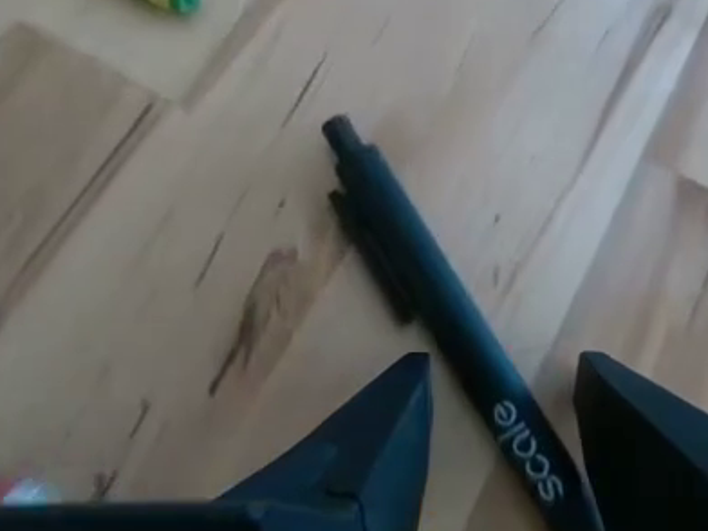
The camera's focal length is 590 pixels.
The depth of point 74,91 exceeds that of the black pen at pixel 465,345 by 2 cm.
The camera is separated from point 611,15 by 12 cm.
From the look of it, point 138,403 is 10 cm from the camera.
In the real scene, point 347,44 and the black pen at pixel 465,345 are separated by 7 cm, point to point.
When point 347,44 and point 685,363 are compared by distance to the camera, the closer is point 685,363.
Point 598,13 appears at a camera distance of 12 cm.
Between point 138,403 and point 611,15, the distance is 12 cm.
As the crow flies, point 221,105 to point 74,91 is 3 cm.
